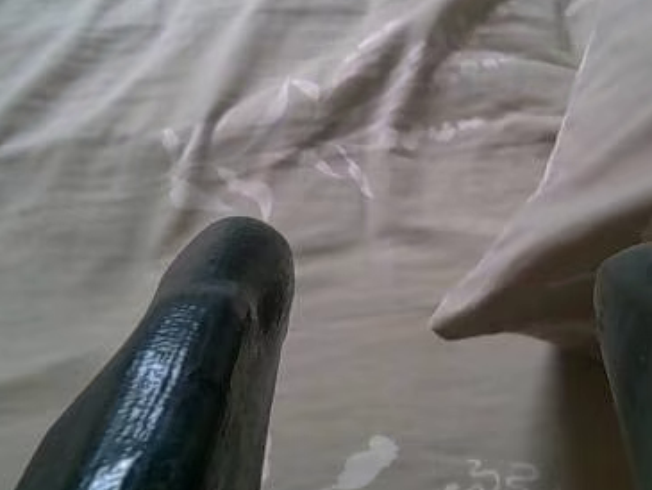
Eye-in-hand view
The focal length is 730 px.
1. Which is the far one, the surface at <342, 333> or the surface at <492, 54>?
surface at <492, 54>
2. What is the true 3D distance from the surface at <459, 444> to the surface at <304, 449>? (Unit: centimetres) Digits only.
7.1
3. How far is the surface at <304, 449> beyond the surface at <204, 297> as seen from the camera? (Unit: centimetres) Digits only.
26.0
